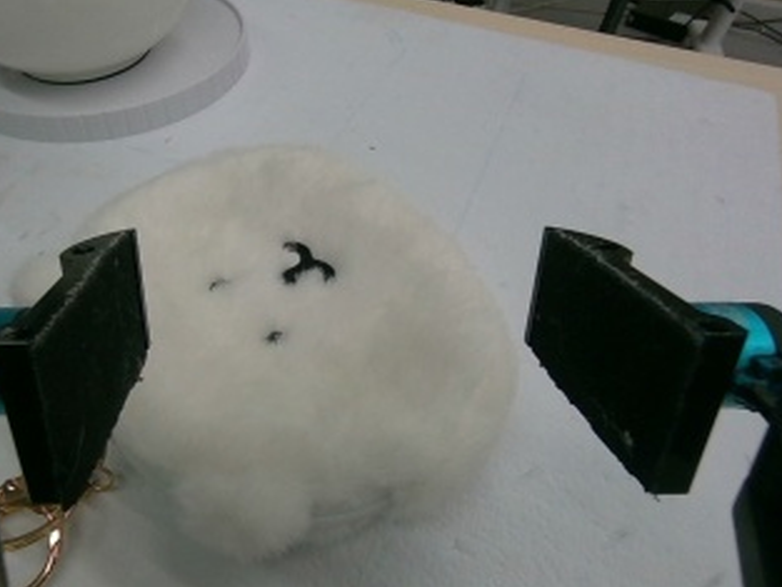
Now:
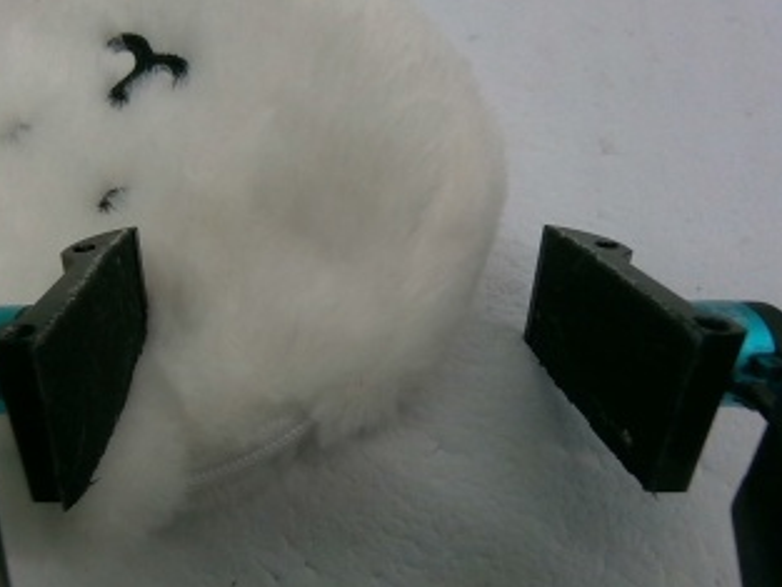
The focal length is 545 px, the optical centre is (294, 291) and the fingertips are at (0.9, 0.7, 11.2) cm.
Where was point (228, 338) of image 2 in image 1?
[351, 440]
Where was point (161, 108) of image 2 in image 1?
[316, 292]
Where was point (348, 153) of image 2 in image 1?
[430, 347]
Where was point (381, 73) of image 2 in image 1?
[455, 307]
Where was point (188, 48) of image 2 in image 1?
[337, 262]
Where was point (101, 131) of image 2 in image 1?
[276, 295]
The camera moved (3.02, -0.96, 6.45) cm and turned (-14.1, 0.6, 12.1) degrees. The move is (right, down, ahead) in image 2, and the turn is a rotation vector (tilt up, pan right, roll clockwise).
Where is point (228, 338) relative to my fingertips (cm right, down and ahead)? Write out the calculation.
Match in image 1: (351, 440)
Lens distortion: small
Corrected for the turn = (351, 440) rotated by (14.1, -0.6, -12.1) degrees = (359, 289)
Shift in x = 359 - 228 = 131 px
Pixels from centre = 359 - 294 = 65 px
Depth = (focal length * move right - pixels from centre * move ahead) / shift = (545 * 3.02 - 65 * 6.45) / 131 = (1645.9 - 419.25) / 131 = 1226.65 / 131 = 9.4 cm
Right of the camera = (x - centre x) * depth / focal length = (228 - 294) * 9.4 / 545 = -1.1 cm
Down from the camera = (y - centre y) * depth / focal length = (338 - 291) * 9.4 / 545 = 0.8 cm
Offset = (right, down, depth) - fingertips = (-1.1, 0.8, 9.4) - (0.9, 0.7, 11.2) = (-2.0, 0.1, -1.8) cm
Between the fingers? maybe
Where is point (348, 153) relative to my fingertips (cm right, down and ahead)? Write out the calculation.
Match in image 1: (430, 347)
Lens distortion: small
Corrected for the turn = (430, 347) rotated by (14.1, -0.6, -12.1) degrees = (420, 184)
Shift in x = 420 - 348 = 72 px
Pixels from centre = 420 - 294 = 126 px
Depth = (focal length * move right - pixels from centre * move ahead) / shift = (545 * 3.02 - 126 * 6.45) / 72 = (1645.9 - 812.7) / 72 = 833.2 / 72 = 11.6 cm
Right of the camera = (x - centre x) * depth / focal length = (348 - 294) * 11.6 / 545 = 1.1 cm
Down from the camera = (y - centre y) * depth / focal length = (153 - 291) * 11.6 / 545 = -2.9 cm
Offset = (right, down, depth) - fingertips = (1.1, -2.9, 11.6) - (0.9, 0.7, 11.2) = (0.2, -3.6, 0.4) cm
Between the fingers? no
